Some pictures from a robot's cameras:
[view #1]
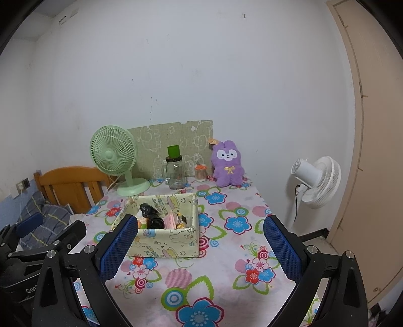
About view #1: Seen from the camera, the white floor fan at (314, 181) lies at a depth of 62.2 centimetres.
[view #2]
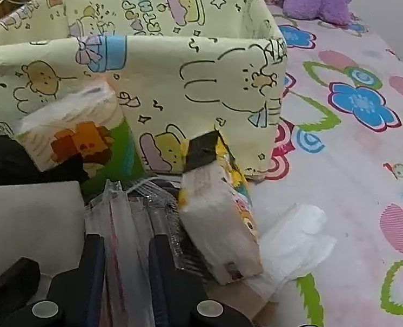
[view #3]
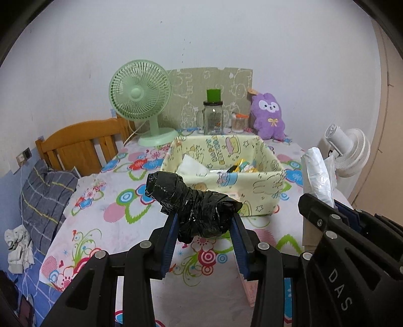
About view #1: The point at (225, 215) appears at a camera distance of 48.2 centimetres.
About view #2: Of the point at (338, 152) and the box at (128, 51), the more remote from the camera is the point at (338, 152).
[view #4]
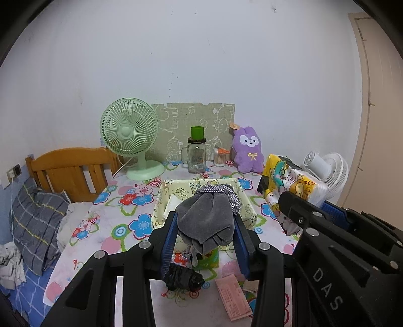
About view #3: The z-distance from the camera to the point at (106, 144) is 71.2 centimetres.
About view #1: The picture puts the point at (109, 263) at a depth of 6.4 centimetres.
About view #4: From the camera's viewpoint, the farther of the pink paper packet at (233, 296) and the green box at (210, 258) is the green box.
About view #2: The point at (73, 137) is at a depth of 15.6 centimetres.
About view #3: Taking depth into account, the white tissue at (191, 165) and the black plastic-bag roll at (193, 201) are 19.8 centimetres apart.
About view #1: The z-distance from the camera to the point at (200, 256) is 33.3 centimetres.
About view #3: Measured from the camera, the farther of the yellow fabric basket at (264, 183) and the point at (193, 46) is the point at (193, 46).
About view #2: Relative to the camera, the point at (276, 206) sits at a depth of 21.0 centimetres.
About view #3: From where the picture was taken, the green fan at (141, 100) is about 41.9 centimetres away.
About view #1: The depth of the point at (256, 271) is 27.2 centimetres.
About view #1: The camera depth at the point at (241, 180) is 66.9 centimetres.
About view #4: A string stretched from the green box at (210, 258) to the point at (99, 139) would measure 77.5 centimetres.
